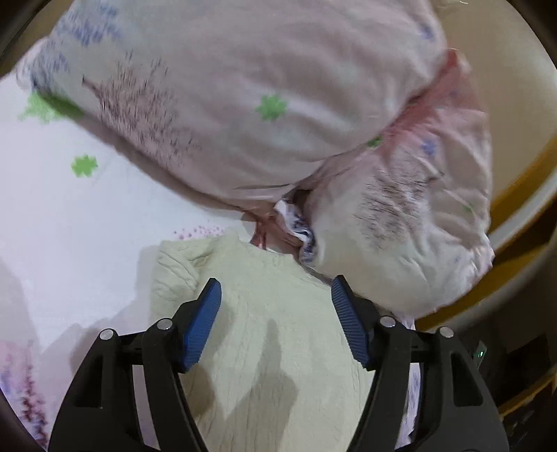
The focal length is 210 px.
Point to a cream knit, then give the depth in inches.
(278, 347), 6.9 inches
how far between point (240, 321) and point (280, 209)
5.0 inches.
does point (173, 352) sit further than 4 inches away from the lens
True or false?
False.
